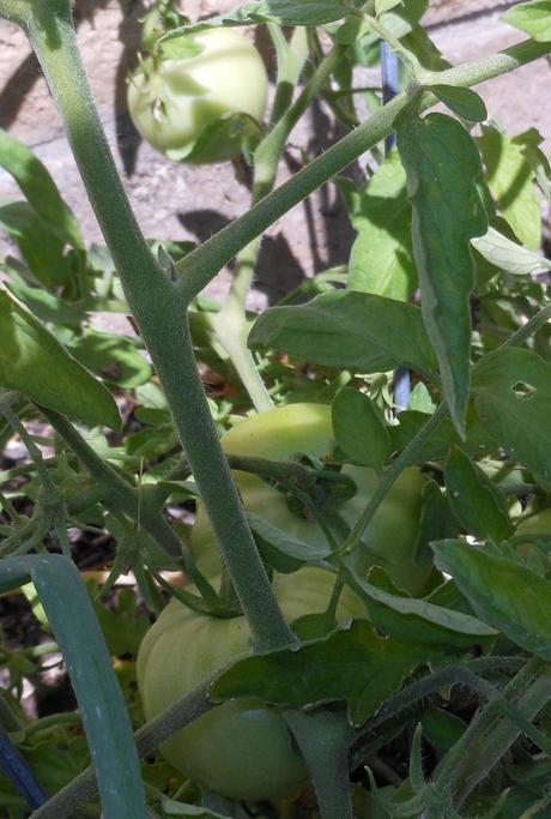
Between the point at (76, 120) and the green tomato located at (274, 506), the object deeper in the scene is the green tomato located at (274, 506).
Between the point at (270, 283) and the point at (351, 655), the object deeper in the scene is the point at (270, 283).
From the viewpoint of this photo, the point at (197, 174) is 753 millimetres away.
